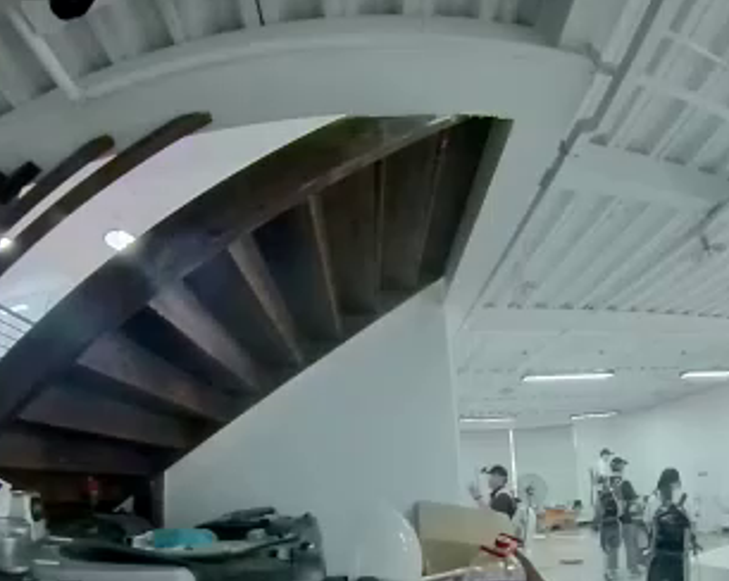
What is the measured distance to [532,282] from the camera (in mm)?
2575

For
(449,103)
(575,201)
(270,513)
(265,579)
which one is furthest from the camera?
(575,201)

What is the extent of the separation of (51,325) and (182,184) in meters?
0.58

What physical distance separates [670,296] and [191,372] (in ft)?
11.83

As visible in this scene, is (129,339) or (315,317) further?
(315,317)

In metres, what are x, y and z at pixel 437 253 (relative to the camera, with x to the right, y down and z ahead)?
(0.420, -0.222, 2.144)

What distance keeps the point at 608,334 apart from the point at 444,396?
216.4 centimetres

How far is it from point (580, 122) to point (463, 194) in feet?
2.13

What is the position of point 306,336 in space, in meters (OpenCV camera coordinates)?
(-0.334, 0.257, 2.047)

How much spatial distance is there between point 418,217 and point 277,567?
1.46 meters

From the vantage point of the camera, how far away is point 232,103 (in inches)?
42.25

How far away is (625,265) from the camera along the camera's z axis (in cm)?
231.3

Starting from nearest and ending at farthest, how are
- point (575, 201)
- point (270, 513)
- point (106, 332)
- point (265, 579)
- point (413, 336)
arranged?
point (265, 579) → point (106, 332) → point (270, 513) → point (575, 201) → point (413, 336)

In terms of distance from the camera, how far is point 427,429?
1.95m

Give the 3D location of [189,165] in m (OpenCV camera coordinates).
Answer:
(-0.543, -0.419, 1.113)

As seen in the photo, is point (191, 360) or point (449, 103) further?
point (191, 360)

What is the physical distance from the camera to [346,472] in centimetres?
181.0

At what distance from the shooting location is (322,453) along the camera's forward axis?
6.077ft

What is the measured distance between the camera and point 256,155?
1.14 m

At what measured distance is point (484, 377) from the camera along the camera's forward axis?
176.58 inches

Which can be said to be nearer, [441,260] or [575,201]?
[575,201]

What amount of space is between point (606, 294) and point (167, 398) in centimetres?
312.1

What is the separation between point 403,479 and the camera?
5.935 feet
